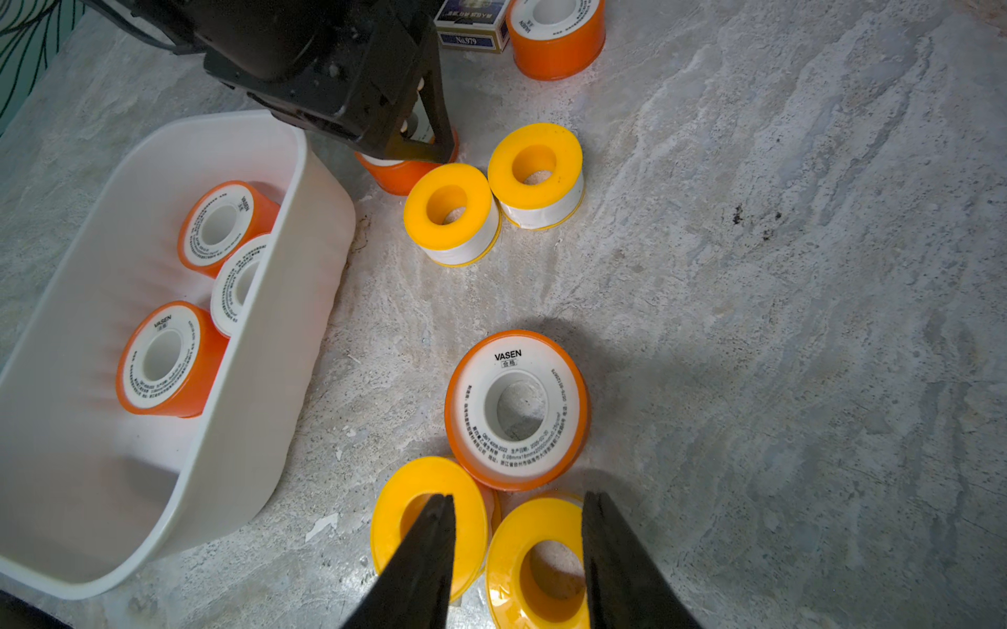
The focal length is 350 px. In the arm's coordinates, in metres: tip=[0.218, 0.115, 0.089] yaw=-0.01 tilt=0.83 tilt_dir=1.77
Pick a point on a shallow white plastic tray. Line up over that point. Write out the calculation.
Shallow white plastic tray: pixel (304, 326)
Where the gripper would land: (544, 488)
Gap right in the picture ≈ -0.141 m
Gap up in the picture ≈ 0.077 m
Picture right, in the arm's axes = (cos(yaw), sin(yaw)) = (cos(-0.01), sin(-0.01)) = (1.000, -0.010)
Picture up, in the arm's axes = (-sin(yaw), cos(yaw)) = (0.010, 1.000)
Move = gap right × picture right + gap up × picture up = -0.141 × (1.000, -0.010) + 0.077 × (0.010, 1.000) = (-0.140, 0.078) m
Target = tip + move = (0.218, 0.115) + (-0.140, 0.078) = (0.078, 0.193) m
Length of the move = √((-0.140)² + 0.078²) = 0.160 m
Already lined up (within 0.02 m)? 0.160 ≥ 0.02, so no
